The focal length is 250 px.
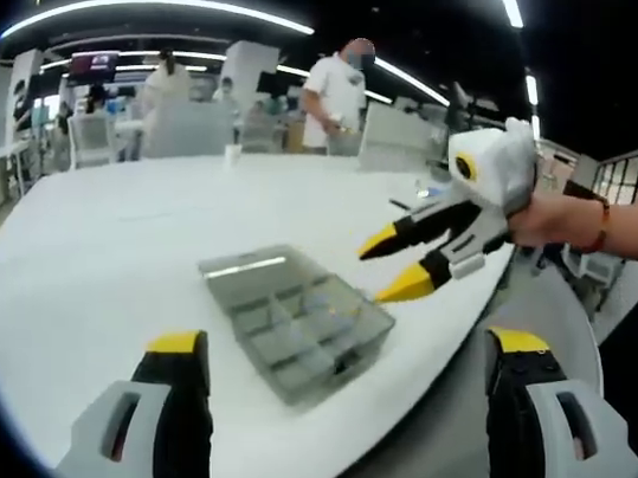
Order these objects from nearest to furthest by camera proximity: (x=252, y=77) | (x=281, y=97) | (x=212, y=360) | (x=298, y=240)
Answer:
(x=212, y=360)
(x=298, y=240)
(x=281, y=97)
(x=252, y=77)

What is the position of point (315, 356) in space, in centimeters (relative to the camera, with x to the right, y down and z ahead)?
(-0.6, 11.4, 22.5)

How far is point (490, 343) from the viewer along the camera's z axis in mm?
86

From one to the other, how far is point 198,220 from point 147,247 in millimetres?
147

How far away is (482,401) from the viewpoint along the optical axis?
0.203 meters

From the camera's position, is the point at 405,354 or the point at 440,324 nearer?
the point at 405,354

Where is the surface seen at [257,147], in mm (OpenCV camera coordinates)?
(-785, -1124, 2930)

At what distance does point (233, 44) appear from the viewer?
3.858 m

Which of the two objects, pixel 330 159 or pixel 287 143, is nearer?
pixel 330 159

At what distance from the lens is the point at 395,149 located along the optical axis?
136.6 cm

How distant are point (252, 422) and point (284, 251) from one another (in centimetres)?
28.5

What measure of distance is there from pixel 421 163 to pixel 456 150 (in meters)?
1.604

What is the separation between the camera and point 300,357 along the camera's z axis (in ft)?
0.748

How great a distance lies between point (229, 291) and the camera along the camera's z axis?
0.316 meters

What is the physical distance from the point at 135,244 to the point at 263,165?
74.0 centimetres

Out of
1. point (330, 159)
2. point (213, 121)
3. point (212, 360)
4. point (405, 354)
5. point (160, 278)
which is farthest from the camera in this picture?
point (330, 159)

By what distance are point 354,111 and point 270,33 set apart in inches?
161.36

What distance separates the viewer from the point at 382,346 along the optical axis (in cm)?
30.4

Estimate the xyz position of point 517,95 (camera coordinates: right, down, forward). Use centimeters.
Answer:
(377.0, -276.2, 310.8)

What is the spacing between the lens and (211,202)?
0.611 meters

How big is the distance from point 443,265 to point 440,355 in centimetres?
17.7

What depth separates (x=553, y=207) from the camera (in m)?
0.168

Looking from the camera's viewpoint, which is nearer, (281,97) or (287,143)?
(281,97)
